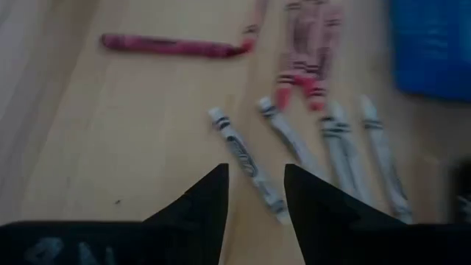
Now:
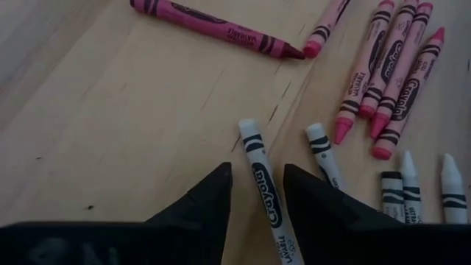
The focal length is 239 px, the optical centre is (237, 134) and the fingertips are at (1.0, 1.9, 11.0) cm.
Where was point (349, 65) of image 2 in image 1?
[278, 49]
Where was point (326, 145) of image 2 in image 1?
[275, 111]
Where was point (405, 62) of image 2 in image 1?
[318, 36]
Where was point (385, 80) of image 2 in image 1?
[308, 53]
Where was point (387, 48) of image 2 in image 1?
[303, 29]
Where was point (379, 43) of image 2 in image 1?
[296, 27]
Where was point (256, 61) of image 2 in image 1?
[208, 64]
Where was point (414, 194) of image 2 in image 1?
[345, 128]
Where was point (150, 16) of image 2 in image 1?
[118, 50]
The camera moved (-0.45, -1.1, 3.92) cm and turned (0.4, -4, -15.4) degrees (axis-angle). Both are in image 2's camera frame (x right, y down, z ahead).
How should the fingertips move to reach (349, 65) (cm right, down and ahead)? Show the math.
Same point in image 1: (278, 49)
Lens distortion: small
With the camera's turn undone = (278, 49) rotated by (-0.4, 4, 15.4) degrees = (316, 66)
Disparity in x = 316 - 349 = -33 px
Pixels from centre = 316 - 237 = 79 px
Depth = (focal length × move right - pixels from centre × move ahead) / disparity = (239 × (-0.45) - 79 × 3.92) / (-33) = (-107.55 - 309.68) / (-33) = -417.23 / (-33) = 12.6 cm
Right of the camera = (x - centre x) × depth / focal length = (349 - 237) × 12.6 / 239 = 5.9 cm
Down from the camera = (y - centre y) × depth / focal length = (65 - 134) × 12.6 / 239 = -3.6 cm
Offset = (right, down, depth) - fingertips = (5.9, -3.6, 12.6) - (1.0, 1.9, 11.0) = (4.9, -5.5, 1.6) cm
Between the fingers? no
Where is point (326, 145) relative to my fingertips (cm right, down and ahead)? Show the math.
Same point in image 1: (275, 111)
Lens distortion: small
With the camera's turn undone = (275, 111) rotated by (-0.4, 4, 15.4) degrees = (297, 126)
Disparity in x = 297 - 326 = -29 px
Pixels from centre = 297 - 237 = 60 px
Depth = (focal length × move right - pixels from centre × move ahead) / disparity = (239 × (-0.45) - 60 × 3.92) / (-29) = (-107.55 - 235.2) / (-29) = -342.75 / (-29) = 11.8 cm
Right of the camera = (x - centre x) × depth / focal length = (326 - 237) × 11.8 / 239 = 4.4 cm
Down from the camera = (y - centre y) × depth / focal length = (145 - 134) × 11.8 / 239 = 0.5 cm
Offset = (right, down, depth) - fingertips = (4.4, 0.5, 11.8) - (1.0, 1.9, 11.0) = (3.4, -1.4, 0.8) cm
Between the fingers? maybe
